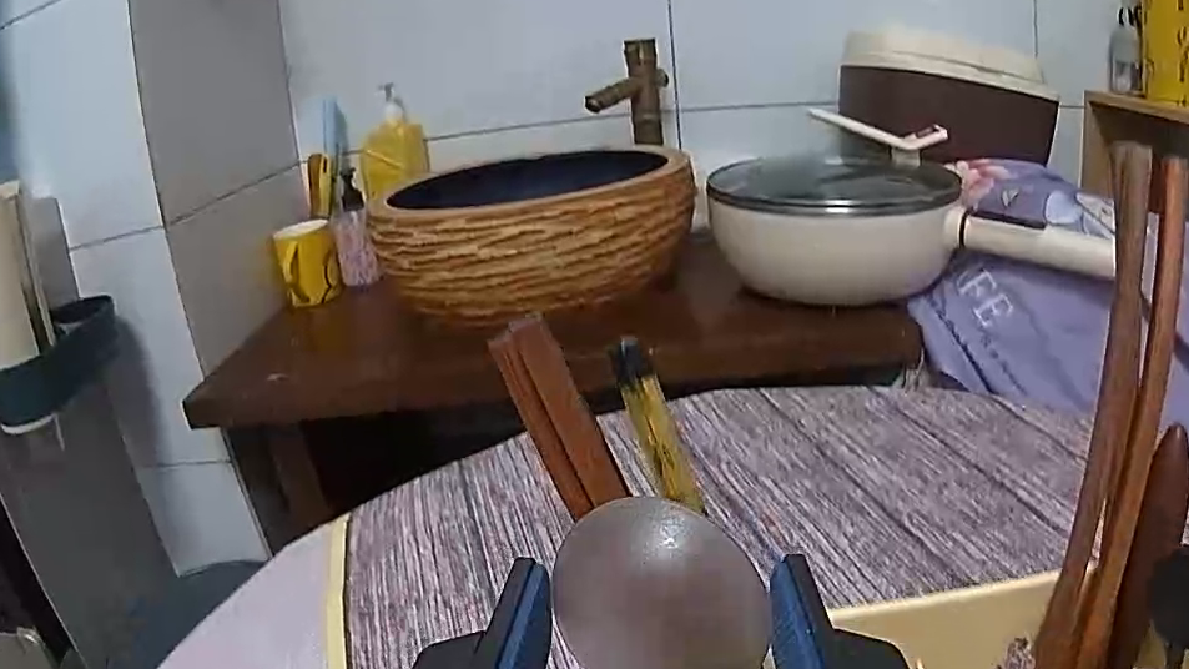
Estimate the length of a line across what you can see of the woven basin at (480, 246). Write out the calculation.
Real size ≈ 34.1 cm
Edge pixels: (381, 264), (692, 203)
Apparent size = sqrt((692 - 381)^2 + (264 - 203)^2) = 317 px
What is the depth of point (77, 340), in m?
0.621
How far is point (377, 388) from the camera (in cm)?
73.3
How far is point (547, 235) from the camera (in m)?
0.717
